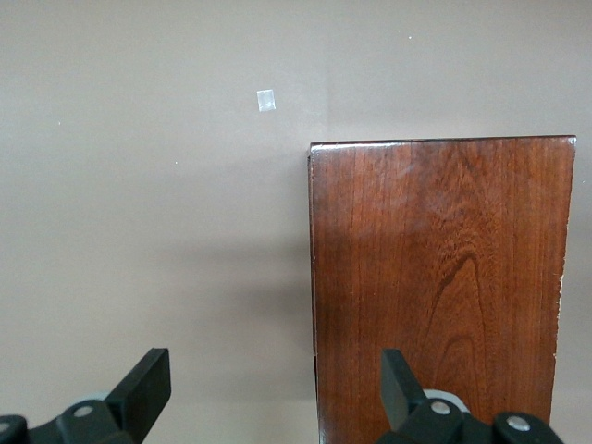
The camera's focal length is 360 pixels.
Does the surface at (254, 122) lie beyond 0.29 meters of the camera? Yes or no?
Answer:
Yes
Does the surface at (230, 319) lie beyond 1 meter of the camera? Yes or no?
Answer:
No
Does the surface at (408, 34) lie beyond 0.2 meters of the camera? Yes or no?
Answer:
Yes
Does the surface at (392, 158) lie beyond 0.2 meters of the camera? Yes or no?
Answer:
Yes
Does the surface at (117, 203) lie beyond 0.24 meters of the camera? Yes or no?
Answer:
Yes
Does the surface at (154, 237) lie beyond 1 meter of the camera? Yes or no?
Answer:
No
